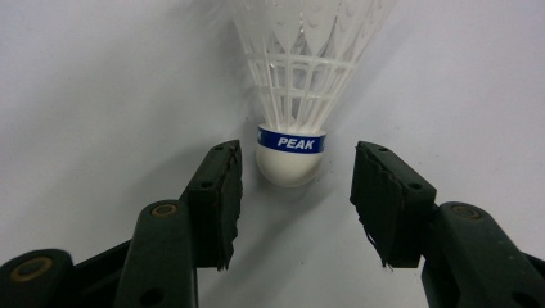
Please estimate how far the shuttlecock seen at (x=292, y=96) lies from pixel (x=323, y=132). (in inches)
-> 0.7 inches.
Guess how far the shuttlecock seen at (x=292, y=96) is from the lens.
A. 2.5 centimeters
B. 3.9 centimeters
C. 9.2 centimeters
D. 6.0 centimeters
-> C.
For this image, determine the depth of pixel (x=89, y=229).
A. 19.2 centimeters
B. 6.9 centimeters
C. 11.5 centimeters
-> C.
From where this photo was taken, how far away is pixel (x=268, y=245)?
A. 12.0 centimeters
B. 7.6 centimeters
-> A.
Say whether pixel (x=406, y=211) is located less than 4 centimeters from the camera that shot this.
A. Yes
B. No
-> B.
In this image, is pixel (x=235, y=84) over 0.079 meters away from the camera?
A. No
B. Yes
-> B.
